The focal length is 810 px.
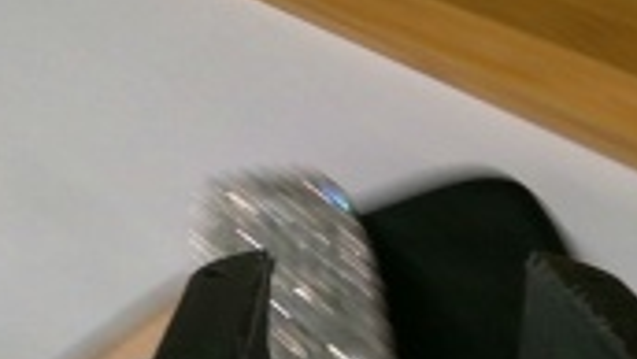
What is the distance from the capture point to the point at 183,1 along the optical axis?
289mm

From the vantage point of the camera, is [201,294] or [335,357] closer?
[201,294]

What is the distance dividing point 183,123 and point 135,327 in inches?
2.93

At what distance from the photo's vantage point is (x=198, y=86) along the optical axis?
25.6cm

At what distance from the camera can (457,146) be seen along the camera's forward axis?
0.716ft

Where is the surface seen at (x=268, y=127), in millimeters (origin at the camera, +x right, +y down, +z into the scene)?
(-15, -15, 238)

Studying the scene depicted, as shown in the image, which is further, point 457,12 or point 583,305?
point 457,12

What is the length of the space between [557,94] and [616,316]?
0.463ft

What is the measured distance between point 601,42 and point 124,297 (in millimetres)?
149

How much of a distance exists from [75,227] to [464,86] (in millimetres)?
116

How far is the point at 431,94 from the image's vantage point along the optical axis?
9.19 inches

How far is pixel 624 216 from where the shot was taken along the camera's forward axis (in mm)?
192

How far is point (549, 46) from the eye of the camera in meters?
0.23

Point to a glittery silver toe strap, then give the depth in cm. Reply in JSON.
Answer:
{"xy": [327, 349], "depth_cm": 14.4}

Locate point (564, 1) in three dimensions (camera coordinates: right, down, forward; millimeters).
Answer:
(73, -52, 246)

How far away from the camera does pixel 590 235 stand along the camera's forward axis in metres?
0.19

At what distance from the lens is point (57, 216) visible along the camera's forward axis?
229 mm

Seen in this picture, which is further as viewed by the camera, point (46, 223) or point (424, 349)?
point (46, 223)
